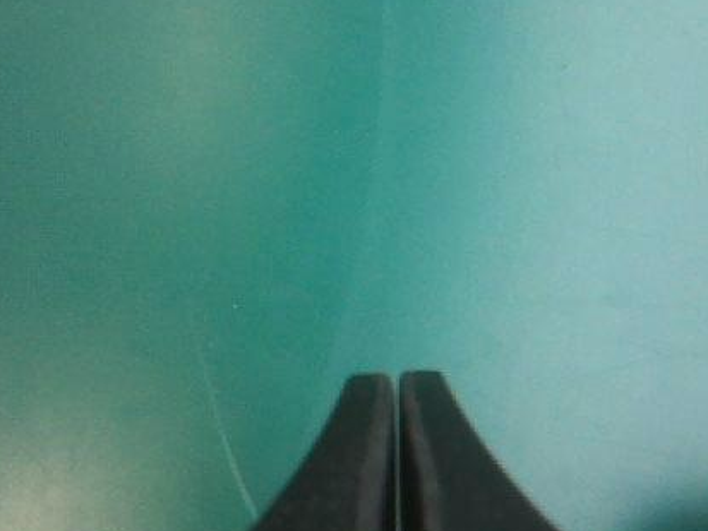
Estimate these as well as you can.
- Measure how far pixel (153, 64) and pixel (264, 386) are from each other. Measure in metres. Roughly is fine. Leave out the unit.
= 0.14
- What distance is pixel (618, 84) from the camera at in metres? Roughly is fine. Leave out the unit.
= 0.34
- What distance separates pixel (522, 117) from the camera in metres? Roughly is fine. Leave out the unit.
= 0.34
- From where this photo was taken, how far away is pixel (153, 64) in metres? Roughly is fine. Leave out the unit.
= 0.35
